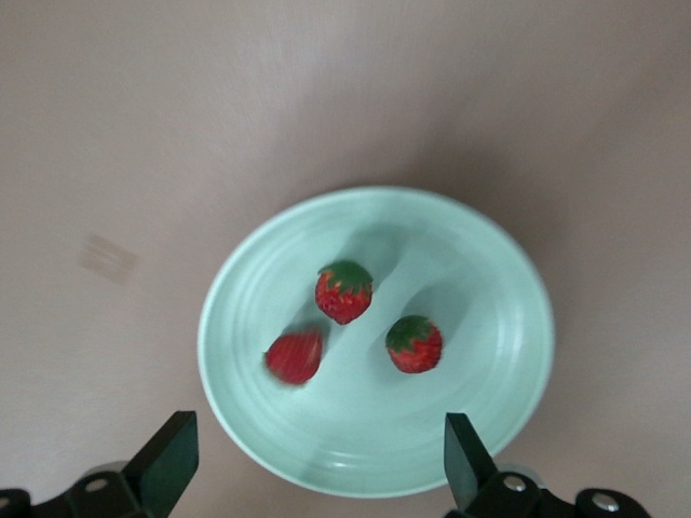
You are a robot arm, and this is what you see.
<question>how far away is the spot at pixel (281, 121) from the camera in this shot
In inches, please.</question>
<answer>Depth: 8.5 inches.</answer>
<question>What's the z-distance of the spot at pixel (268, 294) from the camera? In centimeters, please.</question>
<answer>It's about 24.1 centimeters away.</answer>
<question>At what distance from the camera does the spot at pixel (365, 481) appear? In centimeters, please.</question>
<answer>The depth is 26.8 centimeters.</answer>
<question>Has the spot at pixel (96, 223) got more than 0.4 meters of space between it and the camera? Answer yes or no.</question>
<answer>no</answer>
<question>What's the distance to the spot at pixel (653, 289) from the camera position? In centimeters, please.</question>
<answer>24.8 centimeters from the camera.</answer>
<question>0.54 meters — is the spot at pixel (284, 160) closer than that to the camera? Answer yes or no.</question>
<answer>yes</answer>
